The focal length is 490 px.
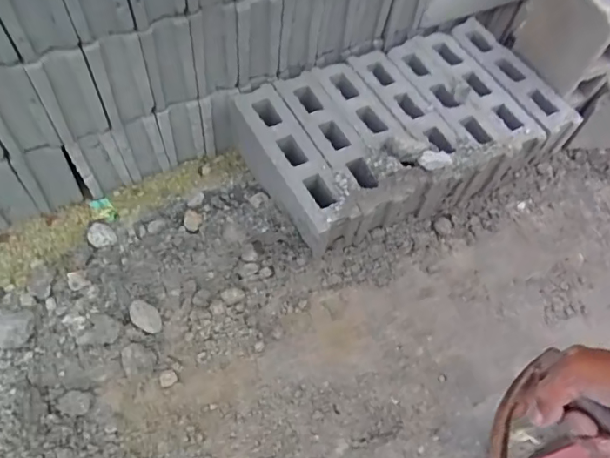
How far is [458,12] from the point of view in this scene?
4.274 feet

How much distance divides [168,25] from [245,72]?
230mm

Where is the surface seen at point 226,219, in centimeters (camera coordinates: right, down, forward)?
(-18.2, -2.1, 113.7)

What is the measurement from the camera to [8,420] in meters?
0.842

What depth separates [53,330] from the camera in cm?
98.0

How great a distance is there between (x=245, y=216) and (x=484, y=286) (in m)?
0.578

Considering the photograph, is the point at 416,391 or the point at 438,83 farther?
the point at 438,83

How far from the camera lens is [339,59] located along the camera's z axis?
1210 mm

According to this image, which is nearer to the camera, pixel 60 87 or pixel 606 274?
pixel 60 87

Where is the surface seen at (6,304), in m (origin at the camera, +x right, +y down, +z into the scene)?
(-0.620, 0.156, 1.011)

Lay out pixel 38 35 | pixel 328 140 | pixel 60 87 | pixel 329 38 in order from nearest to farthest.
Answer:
1. pixel 38 35
2. pixel 60 87
3. pixel 328 140
4. pixel 329 38

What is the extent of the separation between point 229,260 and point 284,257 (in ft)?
0.423

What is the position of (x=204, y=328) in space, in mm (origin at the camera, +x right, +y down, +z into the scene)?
(-200, 199, 974)

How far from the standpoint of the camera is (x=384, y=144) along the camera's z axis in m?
1.048

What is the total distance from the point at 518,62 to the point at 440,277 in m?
0.587

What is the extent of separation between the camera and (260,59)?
110.3 centimetres

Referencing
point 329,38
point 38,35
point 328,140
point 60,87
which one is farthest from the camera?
point 329,38

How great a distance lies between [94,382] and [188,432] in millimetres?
207

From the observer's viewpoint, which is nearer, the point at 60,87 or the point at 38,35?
the point at 38,35

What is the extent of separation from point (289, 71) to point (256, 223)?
14.36 inches

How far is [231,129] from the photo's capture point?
4.031ft

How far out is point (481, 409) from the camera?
97.5 cm

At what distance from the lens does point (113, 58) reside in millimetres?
905
